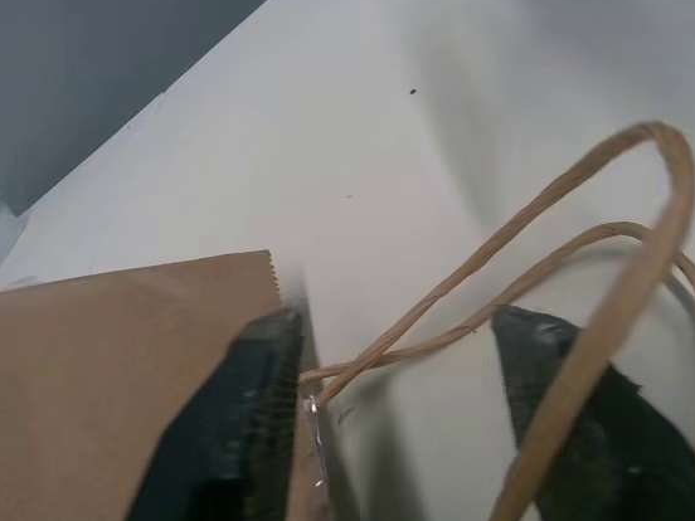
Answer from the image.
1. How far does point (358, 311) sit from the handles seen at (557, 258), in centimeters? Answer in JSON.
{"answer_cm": 6.0}
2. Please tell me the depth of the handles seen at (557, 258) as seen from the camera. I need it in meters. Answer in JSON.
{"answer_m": 0.120}
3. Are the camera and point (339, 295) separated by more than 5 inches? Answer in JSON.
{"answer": true}
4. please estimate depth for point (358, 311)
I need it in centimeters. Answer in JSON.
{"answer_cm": 15.2}
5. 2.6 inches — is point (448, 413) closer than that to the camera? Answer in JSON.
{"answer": false}
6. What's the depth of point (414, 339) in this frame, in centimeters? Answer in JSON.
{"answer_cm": 13.5}
